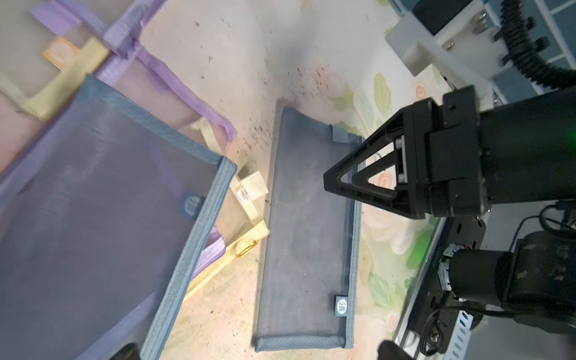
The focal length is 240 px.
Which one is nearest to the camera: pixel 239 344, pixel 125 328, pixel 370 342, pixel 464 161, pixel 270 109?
pixel 464 161

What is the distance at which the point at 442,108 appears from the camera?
0.506 feet

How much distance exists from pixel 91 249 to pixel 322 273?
8.43 inches

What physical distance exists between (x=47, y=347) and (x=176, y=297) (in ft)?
0.299

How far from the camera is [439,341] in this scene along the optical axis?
32.3cm

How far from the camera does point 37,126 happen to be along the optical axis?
15.8 cm

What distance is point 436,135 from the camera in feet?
0.488

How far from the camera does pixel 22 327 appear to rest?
13.5 cm

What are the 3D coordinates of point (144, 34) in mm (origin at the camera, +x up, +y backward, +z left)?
(114, -204, 122)

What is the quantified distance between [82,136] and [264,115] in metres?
0.156

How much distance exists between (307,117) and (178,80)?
0.441 feet

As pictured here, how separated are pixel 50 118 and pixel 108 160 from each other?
0.149 feet

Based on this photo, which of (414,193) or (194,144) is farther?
(194,144)

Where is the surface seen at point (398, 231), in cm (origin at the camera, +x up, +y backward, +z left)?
(-6.4, -32.5, -13.9)

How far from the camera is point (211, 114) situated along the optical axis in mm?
223

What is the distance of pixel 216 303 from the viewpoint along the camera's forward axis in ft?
0.660

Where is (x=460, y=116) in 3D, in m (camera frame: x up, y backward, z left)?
(0.030, -0.144, -0.090)

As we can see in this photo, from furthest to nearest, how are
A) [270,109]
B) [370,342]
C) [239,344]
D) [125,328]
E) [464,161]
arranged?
[370,342], [270,109], [239,344], [125,328], [464,161]

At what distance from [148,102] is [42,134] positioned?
77 mm

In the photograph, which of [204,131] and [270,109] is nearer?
[204,131]

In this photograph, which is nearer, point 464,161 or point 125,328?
point 464,161

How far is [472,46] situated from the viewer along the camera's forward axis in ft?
0.569

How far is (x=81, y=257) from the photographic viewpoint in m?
0.158
